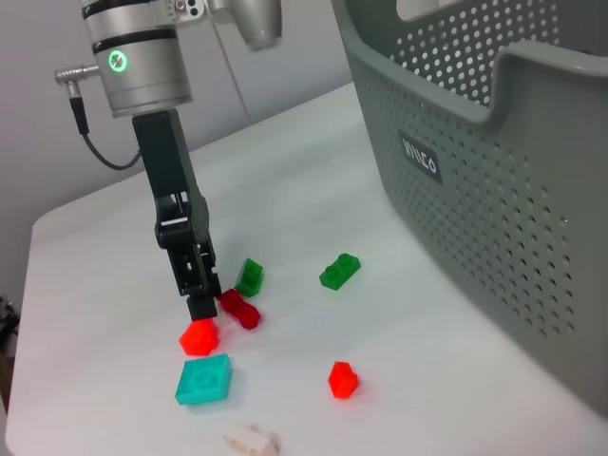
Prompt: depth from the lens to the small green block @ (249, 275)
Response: About 473mm.

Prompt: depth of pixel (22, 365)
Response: About 486mm.

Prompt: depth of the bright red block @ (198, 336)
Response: About 421mm.

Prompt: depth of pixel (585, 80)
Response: About 185mm.

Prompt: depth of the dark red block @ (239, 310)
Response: About 434mm.

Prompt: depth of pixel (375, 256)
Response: About 460mm.

